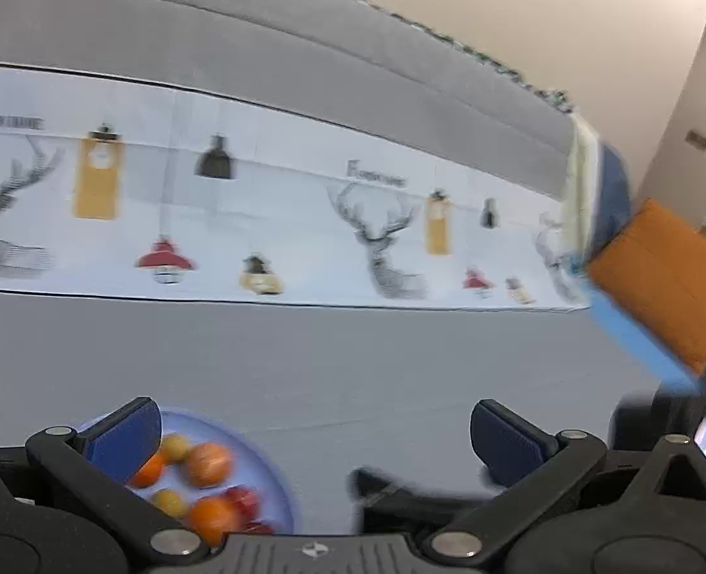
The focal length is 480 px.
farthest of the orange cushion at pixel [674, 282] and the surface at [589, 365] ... The orange cushion at pixel [674, 282]
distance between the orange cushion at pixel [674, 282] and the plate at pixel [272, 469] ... 1.340 m
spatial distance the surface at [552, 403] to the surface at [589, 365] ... 0.253 m
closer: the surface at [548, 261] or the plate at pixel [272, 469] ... The plate at pixel [272, 469]
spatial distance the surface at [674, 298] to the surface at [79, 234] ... 1.473 m
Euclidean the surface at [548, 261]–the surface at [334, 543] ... 1.226 m
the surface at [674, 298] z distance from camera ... 1.200 m
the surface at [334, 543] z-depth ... 0.061 m
